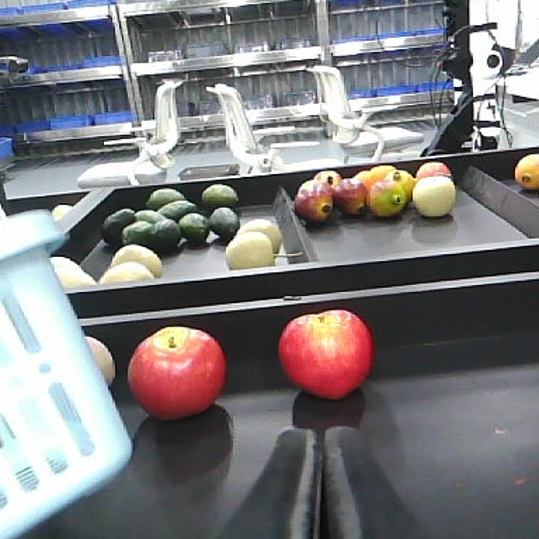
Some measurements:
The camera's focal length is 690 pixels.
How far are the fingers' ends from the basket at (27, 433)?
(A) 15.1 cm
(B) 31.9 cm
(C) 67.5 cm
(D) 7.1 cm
(B)
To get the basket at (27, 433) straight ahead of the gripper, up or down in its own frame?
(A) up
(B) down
(B)
